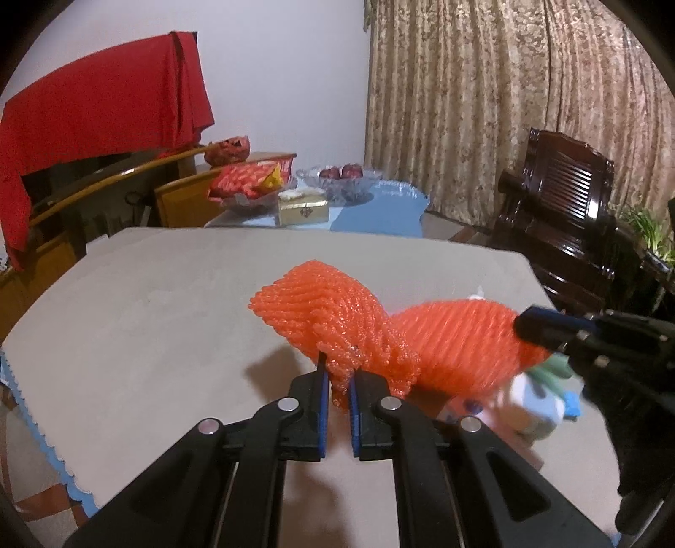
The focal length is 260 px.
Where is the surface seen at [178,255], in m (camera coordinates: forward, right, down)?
(0.494, -0.352, -0.070)

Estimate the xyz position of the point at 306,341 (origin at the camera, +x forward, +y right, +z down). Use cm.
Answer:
(12.3, -1.5, 2.6)

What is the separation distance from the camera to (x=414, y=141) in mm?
1970

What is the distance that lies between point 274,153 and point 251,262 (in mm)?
1274

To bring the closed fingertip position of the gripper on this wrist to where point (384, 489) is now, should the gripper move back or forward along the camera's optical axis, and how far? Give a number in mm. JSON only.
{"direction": "forward", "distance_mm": 34}

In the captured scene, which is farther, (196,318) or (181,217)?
(181,217)

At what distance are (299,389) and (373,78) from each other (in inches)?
108.90

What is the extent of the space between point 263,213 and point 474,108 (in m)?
1.979

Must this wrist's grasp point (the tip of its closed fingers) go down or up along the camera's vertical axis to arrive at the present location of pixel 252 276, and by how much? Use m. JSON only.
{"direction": "up", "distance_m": 0.053}

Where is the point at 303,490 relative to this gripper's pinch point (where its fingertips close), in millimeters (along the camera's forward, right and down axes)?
(33, -28, 134)

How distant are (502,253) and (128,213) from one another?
1.686m

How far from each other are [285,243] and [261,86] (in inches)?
62.10

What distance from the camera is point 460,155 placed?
1.776 meters

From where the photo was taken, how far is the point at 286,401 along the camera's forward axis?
8.0 cm

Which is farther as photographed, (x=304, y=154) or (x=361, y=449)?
(x=304, y=154)

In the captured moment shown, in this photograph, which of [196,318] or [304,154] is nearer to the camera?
[196,318]

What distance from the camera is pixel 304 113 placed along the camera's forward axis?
5.557ft

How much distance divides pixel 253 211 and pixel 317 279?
1.823 ft

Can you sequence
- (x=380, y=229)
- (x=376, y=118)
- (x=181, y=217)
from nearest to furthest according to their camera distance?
(x=380, y=229), (x=181, y=217), (x=376, y=118)

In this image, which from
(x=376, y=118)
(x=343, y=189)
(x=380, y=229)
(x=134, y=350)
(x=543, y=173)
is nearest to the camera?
(x=134, y=350)

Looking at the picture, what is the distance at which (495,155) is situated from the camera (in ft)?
5.171

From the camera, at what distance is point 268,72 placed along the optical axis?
1.292 metres

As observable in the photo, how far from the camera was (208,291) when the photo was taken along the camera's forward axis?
0.390 meters

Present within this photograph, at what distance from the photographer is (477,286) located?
402mm

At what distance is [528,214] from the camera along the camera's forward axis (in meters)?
1.345

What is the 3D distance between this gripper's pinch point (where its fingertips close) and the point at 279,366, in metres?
0.167

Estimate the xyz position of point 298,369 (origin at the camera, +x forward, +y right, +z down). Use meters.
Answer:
(0.274, -0.044, 0.090)
